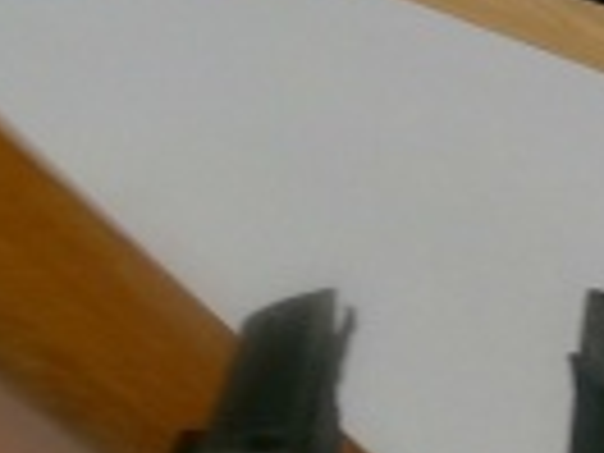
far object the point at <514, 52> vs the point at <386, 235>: the point at <514, 52>
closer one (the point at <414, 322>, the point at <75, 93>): the point at <414, 322>
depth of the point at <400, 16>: 50.5 cm
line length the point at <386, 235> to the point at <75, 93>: 17.4 cm
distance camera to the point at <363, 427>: 29.7 cm
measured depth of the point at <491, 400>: 30.1 cm
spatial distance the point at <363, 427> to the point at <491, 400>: 4.1 cm
